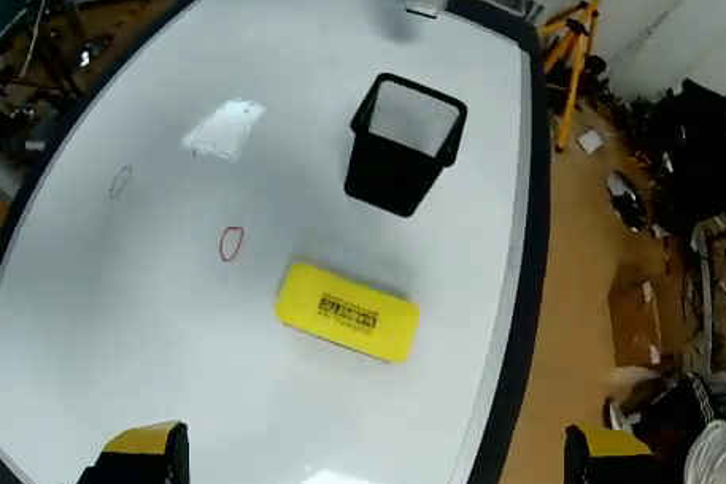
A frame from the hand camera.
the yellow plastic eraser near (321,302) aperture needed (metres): 0.049
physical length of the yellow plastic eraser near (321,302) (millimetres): 110
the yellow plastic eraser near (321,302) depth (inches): 10.0
